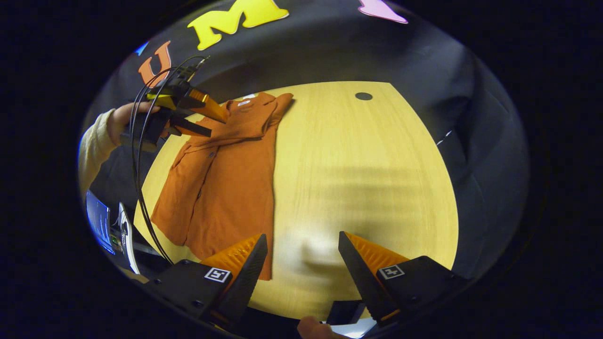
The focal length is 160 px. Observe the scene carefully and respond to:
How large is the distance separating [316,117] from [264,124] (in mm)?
133

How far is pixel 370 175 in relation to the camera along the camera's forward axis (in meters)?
0.25

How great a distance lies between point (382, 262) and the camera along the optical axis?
0.253 feet

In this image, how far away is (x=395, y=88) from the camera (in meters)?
0.42

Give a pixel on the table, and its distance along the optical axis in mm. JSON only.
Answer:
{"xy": [367, 188], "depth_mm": 236}

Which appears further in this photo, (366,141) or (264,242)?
(366,141)

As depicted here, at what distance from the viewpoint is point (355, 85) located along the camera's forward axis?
1.418 ft

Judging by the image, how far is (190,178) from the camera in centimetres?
33.6

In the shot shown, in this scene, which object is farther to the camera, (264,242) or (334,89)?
(334,89)

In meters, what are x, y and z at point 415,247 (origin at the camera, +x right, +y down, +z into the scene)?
(0.177, 0.132, 0.159)

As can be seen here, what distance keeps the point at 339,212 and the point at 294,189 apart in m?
0.09

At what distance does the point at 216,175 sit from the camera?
31.6cm

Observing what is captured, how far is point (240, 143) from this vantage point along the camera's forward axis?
0.36 meters

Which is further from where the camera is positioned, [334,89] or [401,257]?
[334,89]

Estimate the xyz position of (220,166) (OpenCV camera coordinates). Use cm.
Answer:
(-20.0, -1.8, 33.0)

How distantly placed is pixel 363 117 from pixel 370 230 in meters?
0.29

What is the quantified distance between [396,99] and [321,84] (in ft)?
0.91

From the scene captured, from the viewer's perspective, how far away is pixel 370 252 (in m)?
0.10
